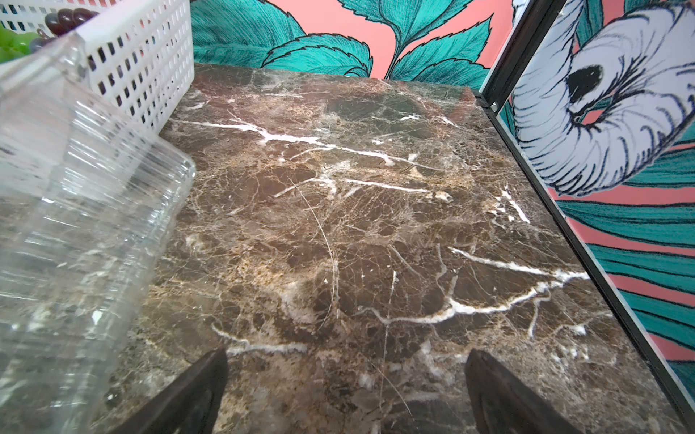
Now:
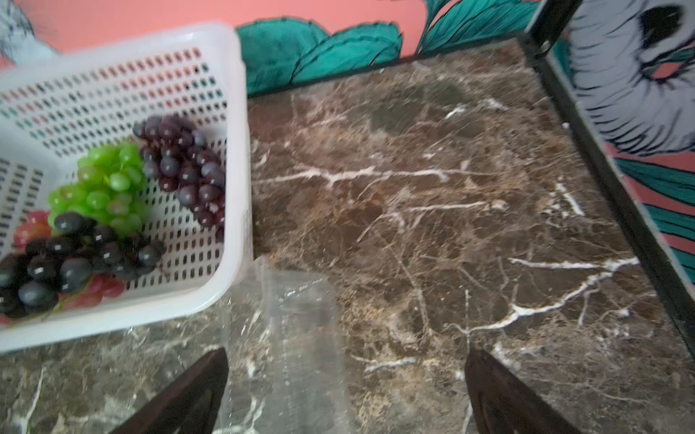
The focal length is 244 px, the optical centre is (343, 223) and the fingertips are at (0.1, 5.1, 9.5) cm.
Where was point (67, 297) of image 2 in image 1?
out of view
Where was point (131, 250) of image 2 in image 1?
out of view
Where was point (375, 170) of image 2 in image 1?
[318, 141]
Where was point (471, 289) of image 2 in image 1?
[400, 272]
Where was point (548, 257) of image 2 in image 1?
[493, 255]
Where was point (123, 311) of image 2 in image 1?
out of view
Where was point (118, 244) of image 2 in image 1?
out of view
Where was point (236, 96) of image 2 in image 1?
out of view
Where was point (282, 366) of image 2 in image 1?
[91, 325]
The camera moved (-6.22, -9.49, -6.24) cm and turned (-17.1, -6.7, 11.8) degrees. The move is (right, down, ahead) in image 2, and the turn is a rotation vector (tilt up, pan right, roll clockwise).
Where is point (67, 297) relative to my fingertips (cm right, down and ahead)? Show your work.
In image 1: out of view, so can't triangulate
Depth by eye: about 21.3 cm
Right of the camera: about -24.2 cm
Down from the camera: about 6.0 cm
Offset = (right, down, depth) - fingertips = (-24.2, 6.0, 21.3) - (0.1, 5.1, 9.5) = (-24.3, 0.9, 11.8) cm
Between the fingers? no
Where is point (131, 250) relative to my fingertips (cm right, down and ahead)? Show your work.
In image 1: out of view, so can't triangulate
Depth by eye: about 24.3 cm
Right of the camera: about -21.3 cm
Down from the camera: about 2.5 cm
Offset = (right, down, depth) - fingertips = (-21.3, 2.5, 24.3) - (0.1, 5.1, 9.5) = (-21.4, -2.6, 14.8) cm
Between the fingers? no
